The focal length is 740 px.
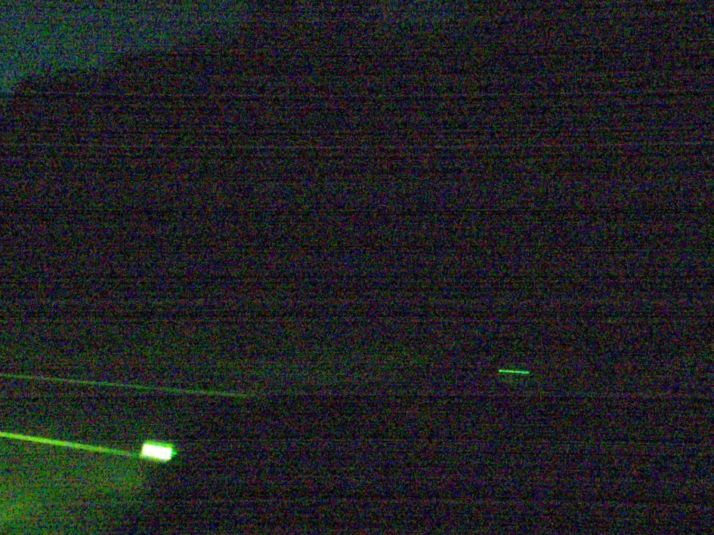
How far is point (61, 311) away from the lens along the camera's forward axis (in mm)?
23293

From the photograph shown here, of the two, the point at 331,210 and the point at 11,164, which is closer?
the point at 331,210

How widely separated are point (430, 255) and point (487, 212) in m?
1.83

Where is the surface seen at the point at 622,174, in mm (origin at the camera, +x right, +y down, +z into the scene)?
(6972, -2344, 20004)

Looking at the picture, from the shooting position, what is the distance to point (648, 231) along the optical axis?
659 inches

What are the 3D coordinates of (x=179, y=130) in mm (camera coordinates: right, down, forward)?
(-8789, -6482, 36400)

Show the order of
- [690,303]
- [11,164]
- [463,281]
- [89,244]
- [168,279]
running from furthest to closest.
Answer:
[11,164], [89,244], [168,279], [463,281], [690,303]

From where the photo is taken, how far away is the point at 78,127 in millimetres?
44841

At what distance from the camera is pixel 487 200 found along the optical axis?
1818cm

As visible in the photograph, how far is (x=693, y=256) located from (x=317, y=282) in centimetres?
893

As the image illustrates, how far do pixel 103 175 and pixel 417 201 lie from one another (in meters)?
16.3

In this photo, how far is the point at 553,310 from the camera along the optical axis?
16.1 metres

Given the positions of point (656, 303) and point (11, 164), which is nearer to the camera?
point (656, 303)

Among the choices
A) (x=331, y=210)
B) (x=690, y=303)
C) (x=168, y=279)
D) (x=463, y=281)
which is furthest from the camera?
(x=168, y=279)

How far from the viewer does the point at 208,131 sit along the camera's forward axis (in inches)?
1408

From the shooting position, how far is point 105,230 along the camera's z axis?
27.0 meters

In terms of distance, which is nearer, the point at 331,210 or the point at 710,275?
the point at 710,275

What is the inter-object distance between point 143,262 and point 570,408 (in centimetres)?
2171

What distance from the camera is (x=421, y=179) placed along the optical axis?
18.5 metres

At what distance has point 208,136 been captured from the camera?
35.7 meters

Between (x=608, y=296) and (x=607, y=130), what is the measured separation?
1581cm

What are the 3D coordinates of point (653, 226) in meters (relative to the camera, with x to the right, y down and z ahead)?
(6.62, -0.88, 16.99)

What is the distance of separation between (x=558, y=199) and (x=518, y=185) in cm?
108
